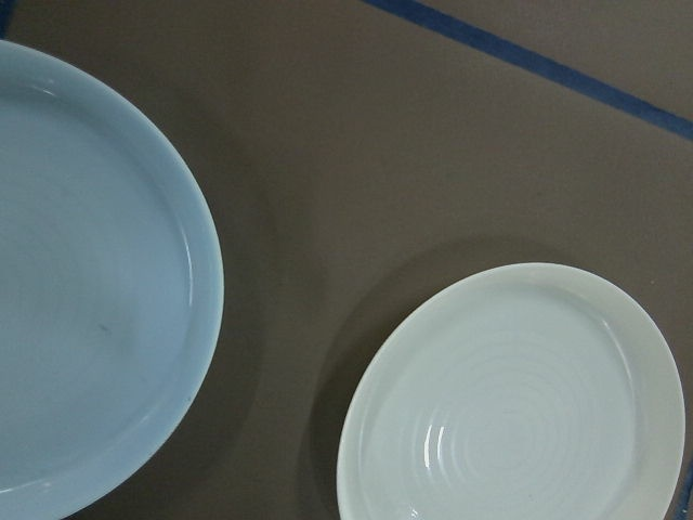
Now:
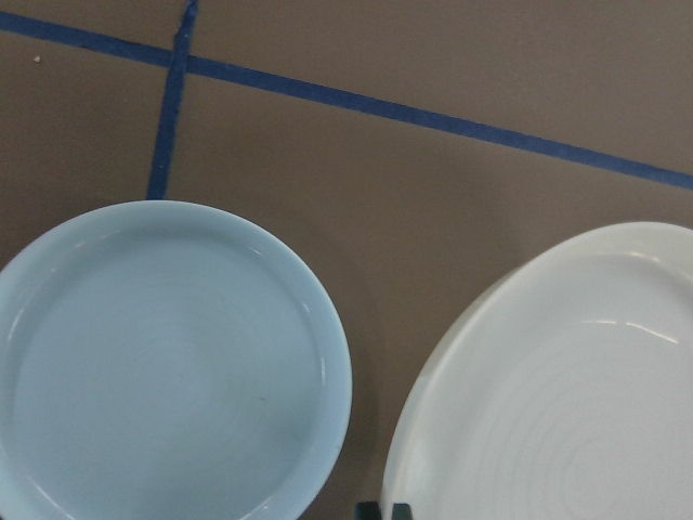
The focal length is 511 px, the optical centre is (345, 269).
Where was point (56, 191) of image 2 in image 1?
out of view
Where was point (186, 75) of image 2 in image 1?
out of view
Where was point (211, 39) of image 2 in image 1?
out of view
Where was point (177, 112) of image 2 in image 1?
out of view
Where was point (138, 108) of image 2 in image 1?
out of view
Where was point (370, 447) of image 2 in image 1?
[249, 416]
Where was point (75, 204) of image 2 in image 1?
out of view
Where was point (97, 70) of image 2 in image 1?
out of view
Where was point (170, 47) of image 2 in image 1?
out of view
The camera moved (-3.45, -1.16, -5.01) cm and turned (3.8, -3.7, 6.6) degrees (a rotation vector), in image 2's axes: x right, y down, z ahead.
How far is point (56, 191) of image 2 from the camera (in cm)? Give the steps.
In image 1: out of view, so can't triangulate
Depth ≈ 25.8 cm
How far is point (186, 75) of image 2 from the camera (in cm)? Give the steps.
In image 1: out of view, so can't triangulate
Depth ≈ 27.0 cm
